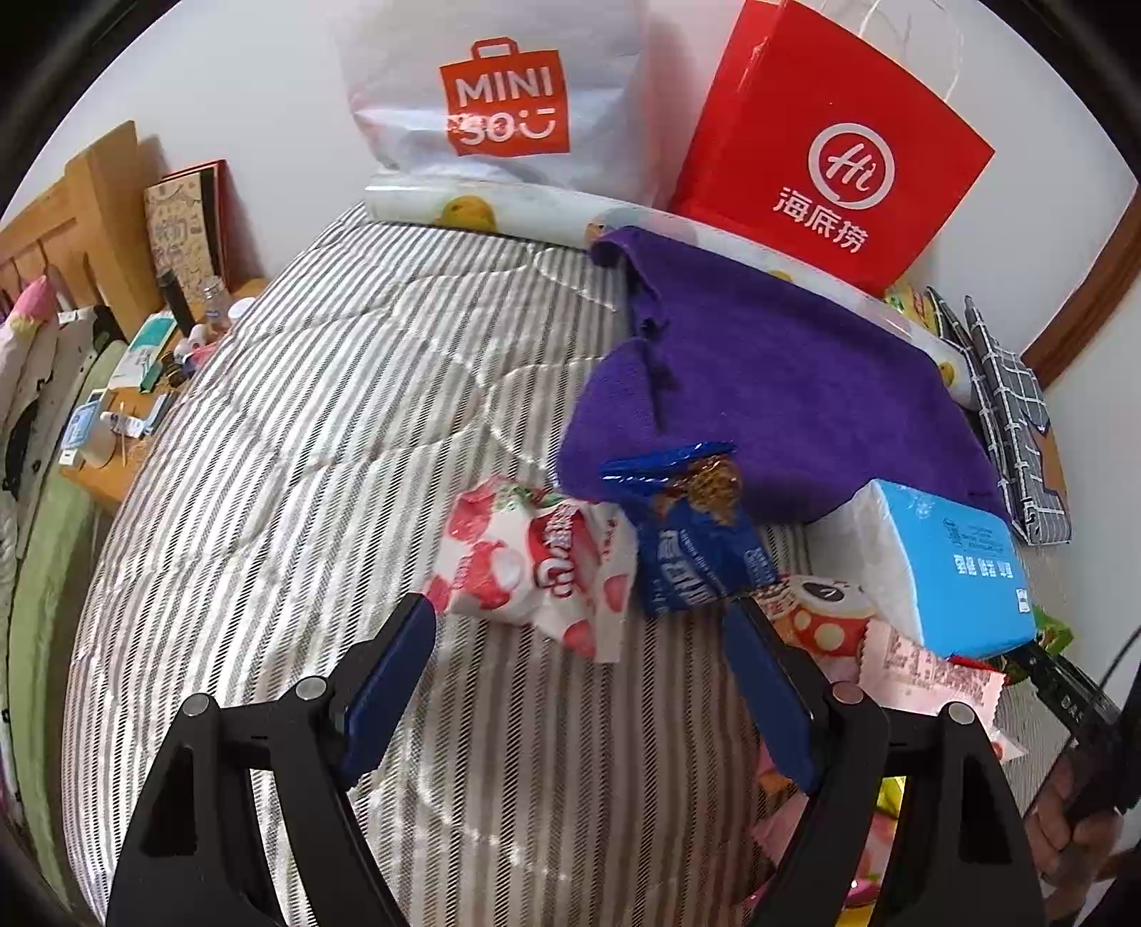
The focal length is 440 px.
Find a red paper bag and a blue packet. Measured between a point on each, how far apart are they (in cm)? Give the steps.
Red paper bag: at (821, 152), depth ~ 24.3 cm
Blue packet: at (703, 552), depth ~ 14.9 cm
Gap across the image ~ 33.7 cm
Depth gap = 24.3 - 14.9 = 9.4 cm
Distance = sqrt(gap across the image**2 + depth gap**2) = sqrt(33.7**2 + 9.4**2) = 35.0 cm
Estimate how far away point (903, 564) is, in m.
0.139
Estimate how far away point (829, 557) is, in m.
0.185
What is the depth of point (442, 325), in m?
0.230
